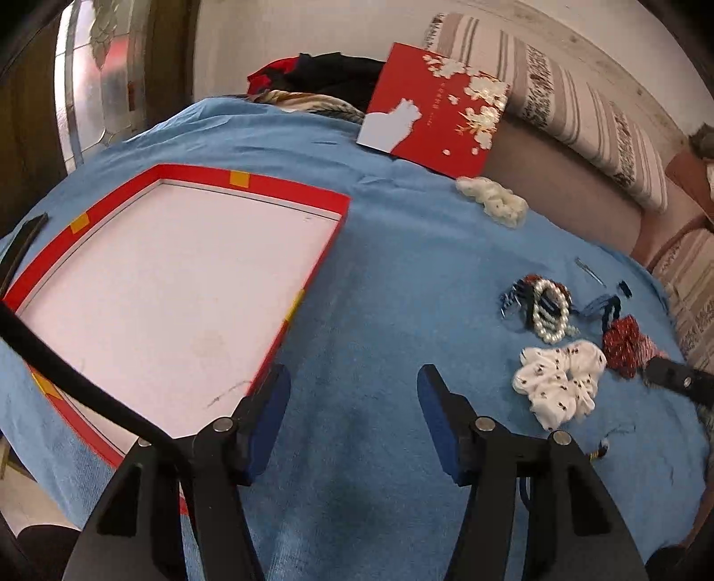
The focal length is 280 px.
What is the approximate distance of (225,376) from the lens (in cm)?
13.8

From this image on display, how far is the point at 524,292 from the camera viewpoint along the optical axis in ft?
0.782

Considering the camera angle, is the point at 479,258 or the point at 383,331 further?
the point at 479,258

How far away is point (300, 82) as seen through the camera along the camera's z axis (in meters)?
0.555

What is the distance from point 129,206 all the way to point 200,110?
0.402m

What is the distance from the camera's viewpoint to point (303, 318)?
18.6 centimetres

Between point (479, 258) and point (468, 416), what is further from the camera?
point (479, 258)

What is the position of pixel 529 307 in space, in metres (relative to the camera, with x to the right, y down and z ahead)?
(0.172, 0.007, 0.233)

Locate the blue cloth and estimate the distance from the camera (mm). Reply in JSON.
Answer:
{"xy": [393, 277], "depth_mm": 231}

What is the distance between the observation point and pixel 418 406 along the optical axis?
0.158 m

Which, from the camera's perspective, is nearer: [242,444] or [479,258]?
[242,444]

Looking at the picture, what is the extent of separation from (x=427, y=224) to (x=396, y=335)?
165 mm

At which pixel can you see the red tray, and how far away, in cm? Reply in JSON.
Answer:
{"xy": [277, 188], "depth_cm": 25.3}

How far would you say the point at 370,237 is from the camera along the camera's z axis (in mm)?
263

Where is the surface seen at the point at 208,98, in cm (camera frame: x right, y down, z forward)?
(-36.4, -49.7, 47.3)

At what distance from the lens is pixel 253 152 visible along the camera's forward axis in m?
0.360

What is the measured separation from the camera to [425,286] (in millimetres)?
232

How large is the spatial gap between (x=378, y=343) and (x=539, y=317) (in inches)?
7.13

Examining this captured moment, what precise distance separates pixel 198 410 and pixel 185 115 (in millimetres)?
662
